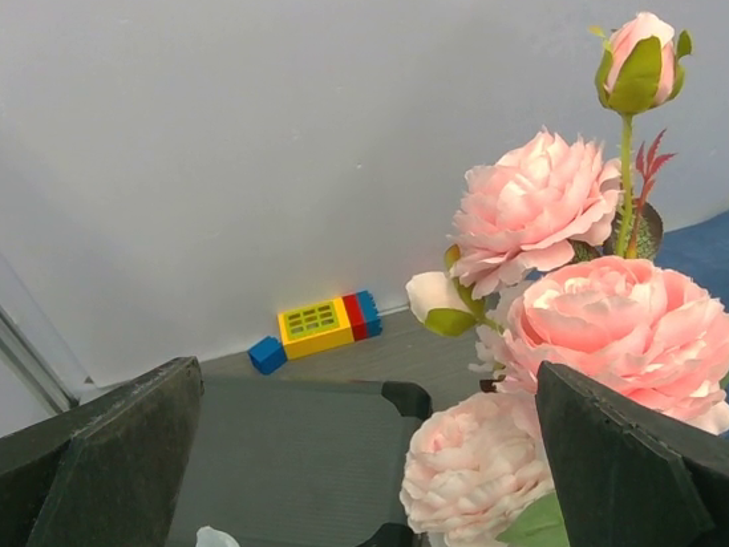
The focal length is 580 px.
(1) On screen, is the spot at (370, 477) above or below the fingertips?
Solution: Below.
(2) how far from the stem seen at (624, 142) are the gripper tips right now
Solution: About 12.7 cm.
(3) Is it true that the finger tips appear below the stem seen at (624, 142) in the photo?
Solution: Yes.
